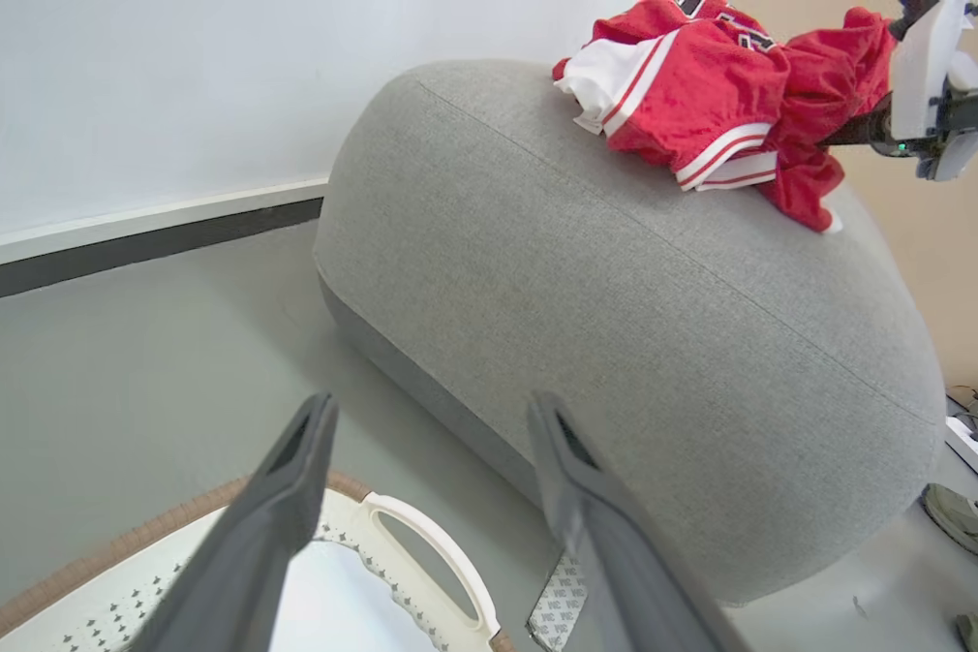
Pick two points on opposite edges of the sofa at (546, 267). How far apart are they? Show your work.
Real size ≈ 53.5 cm
Opposite edges: (338, 157), (931, 472)
Size in pixels = √((931 − 338)² + (472 − 157)²) = 671 px
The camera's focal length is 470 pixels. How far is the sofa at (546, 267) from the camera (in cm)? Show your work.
Distance from the camera = focal length × real size ÷ size in pixels = 470 × 53.5 ÷ 671 = 37.5 cm
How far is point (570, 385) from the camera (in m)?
0.39
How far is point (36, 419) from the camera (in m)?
0.42
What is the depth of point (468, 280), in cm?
40.6
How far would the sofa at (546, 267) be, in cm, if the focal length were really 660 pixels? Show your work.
Distance from the camera = focal length × real size ÷ size in pixels = 660 × 53.5 ÷ 671 = 52.6 cm
